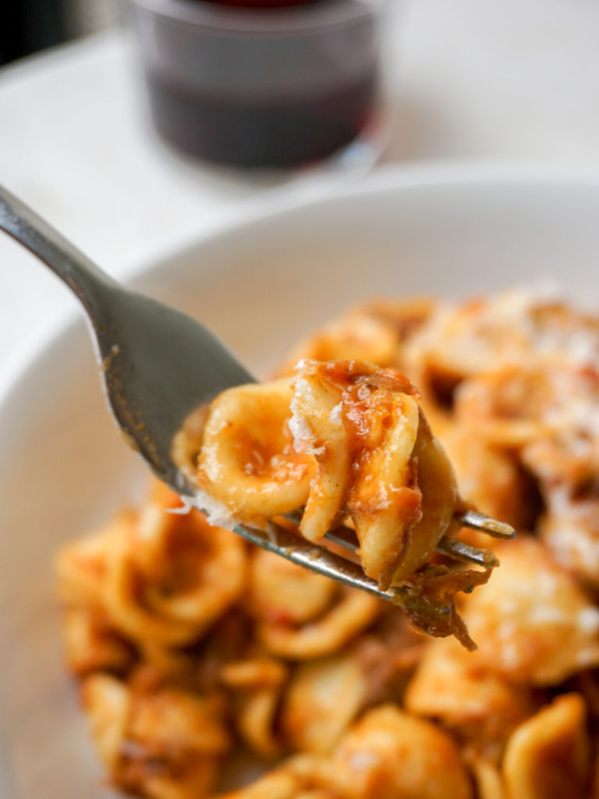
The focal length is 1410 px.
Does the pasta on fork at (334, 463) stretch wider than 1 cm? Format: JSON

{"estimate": true}

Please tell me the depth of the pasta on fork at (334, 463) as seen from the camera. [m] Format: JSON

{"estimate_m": 0.206}

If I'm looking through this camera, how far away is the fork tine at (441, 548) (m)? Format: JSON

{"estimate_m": 0.215}

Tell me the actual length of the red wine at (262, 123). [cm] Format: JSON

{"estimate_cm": 6.0}

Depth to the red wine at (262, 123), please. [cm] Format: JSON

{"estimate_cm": 38.8}

